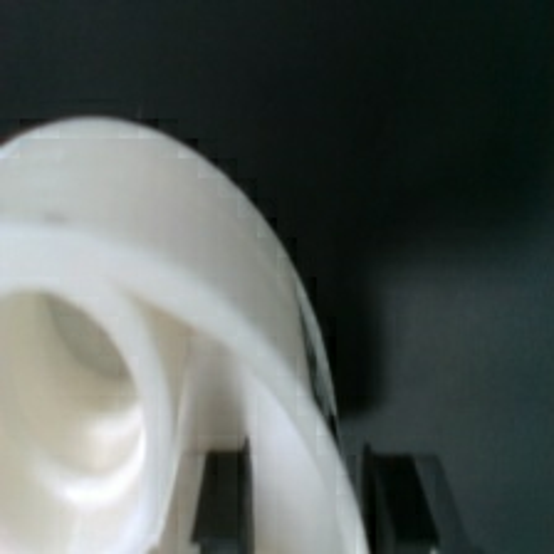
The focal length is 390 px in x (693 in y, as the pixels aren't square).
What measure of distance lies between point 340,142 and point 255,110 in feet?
0.059

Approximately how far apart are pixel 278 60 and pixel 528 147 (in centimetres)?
5.5

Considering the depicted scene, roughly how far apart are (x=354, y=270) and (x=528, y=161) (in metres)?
0.040

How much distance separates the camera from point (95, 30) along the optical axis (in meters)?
0.073

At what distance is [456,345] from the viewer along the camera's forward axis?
95 mm

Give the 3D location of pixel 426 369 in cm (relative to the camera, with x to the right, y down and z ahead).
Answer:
(3.6, 1.3, 9.6)

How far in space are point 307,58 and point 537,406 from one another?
0.259 feet

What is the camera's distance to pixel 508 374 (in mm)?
99

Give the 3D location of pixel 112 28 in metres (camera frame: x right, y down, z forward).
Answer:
(-0.031, -0.026, 0.073)

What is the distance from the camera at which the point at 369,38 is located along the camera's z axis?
77mm

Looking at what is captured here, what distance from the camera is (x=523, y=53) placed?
0.263 feet

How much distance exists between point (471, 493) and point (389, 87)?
68mm

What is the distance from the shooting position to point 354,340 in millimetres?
93

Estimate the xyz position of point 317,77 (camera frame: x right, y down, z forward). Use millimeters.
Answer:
(7, -22, 78)

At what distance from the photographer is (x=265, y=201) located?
0.084m

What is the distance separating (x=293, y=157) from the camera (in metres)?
0.082

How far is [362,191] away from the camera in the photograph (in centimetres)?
8.5
